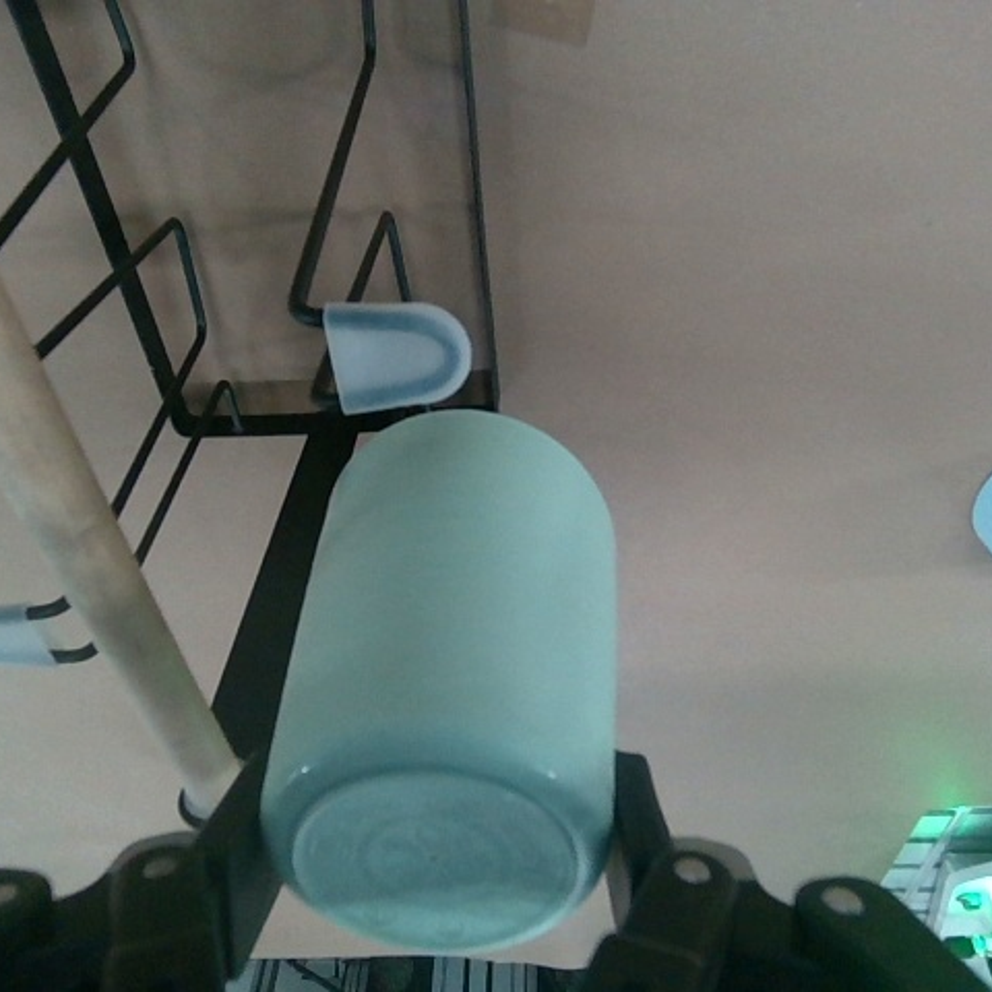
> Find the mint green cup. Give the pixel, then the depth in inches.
x=451, y=662, 5.0 inches
